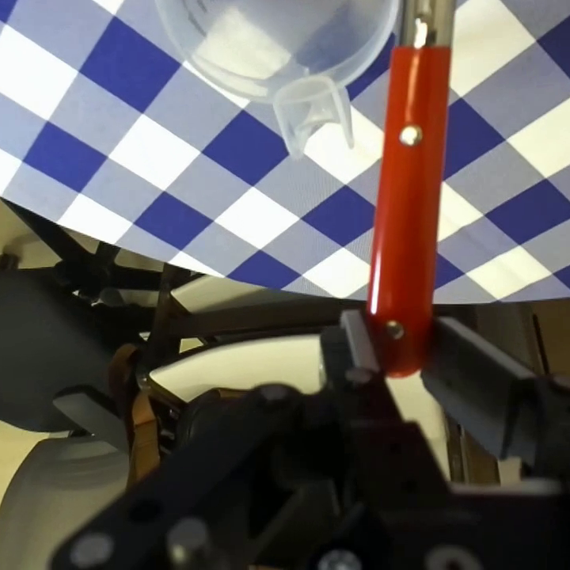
(1) How far is the red handle at (404, 248) located from the measuring cup at (281, 50)? (in m) Number only.
Solution: 0.189
(2) Work out how far the measuring cup at (281, 50) is from the camera's viewpoint. (in m) Number only.
Solution: 0.303
(3) Would you mind estimating how wide the red handle at (404, 248) is? (in m) Number only.
Solution: 0.017
(4) Roughly how long would you say the red handle at (404, 248) is? (in m) Number only.
Solution: 0.087
